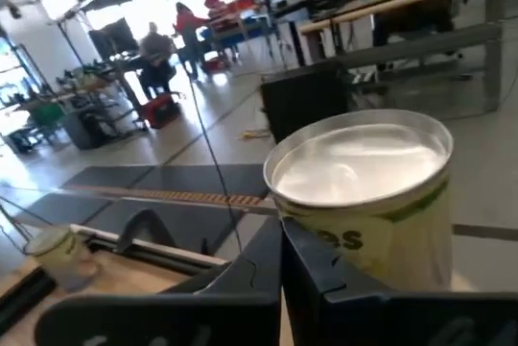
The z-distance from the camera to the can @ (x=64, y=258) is 48.7 cm.
